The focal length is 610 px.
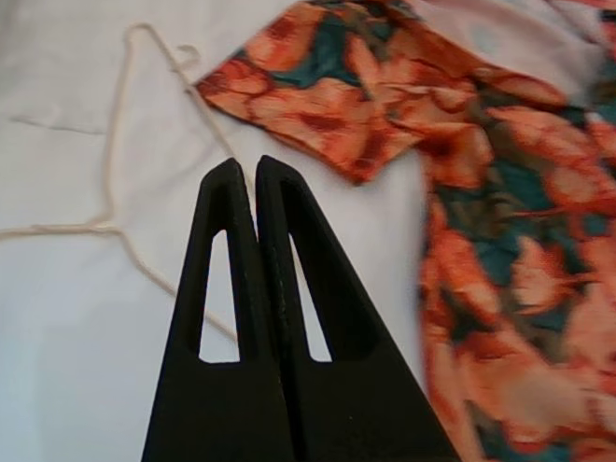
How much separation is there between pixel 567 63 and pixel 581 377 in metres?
0.34

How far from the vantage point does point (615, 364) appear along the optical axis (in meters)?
0.42

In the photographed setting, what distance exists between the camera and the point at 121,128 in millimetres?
454

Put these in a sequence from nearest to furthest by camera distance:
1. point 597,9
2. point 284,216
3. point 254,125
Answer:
point 284,216 < point 254,125 < point 597,9

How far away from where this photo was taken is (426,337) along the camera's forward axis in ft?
1.28

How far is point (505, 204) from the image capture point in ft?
1.54

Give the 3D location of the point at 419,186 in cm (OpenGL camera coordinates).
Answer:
(8.5, 3.6, -49.8)

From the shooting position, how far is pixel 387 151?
48.5 cm

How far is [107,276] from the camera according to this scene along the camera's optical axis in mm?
379

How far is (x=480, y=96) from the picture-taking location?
586 millimetres

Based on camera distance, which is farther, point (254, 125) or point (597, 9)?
point (597, 9)

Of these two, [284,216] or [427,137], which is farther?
[427,137]

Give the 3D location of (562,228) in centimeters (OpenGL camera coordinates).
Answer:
(18.6, 0.3, -49.3)

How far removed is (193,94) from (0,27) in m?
0.18

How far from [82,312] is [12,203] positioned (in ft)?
0.32

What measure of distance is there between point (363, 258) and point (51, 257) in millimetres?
215

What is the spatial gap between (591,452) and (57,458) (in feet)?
0.95

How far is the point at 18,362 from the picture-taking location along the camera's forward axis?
0.33 meters

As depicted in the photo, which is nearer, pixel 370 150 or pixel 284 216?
pixel 284 216

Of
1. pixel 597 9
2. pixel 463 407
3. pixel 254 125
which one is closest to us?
pixel 463 407

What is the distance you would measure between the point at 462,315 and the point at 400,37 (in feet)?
0.99

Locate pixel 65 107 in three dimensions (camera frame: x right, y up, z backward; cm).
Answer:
(-19.0, 9.7, -44.8)

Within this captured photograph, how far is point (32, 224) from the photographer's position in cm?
38.3
